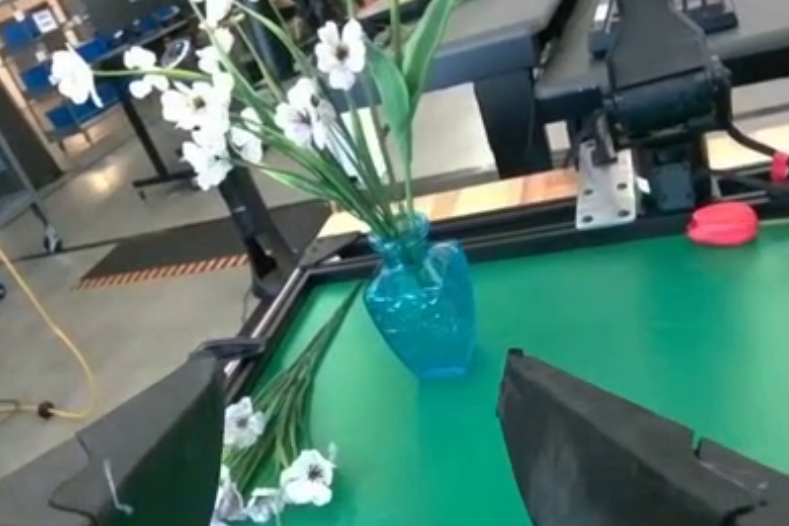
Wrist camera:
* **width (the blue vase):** 80 millimeters
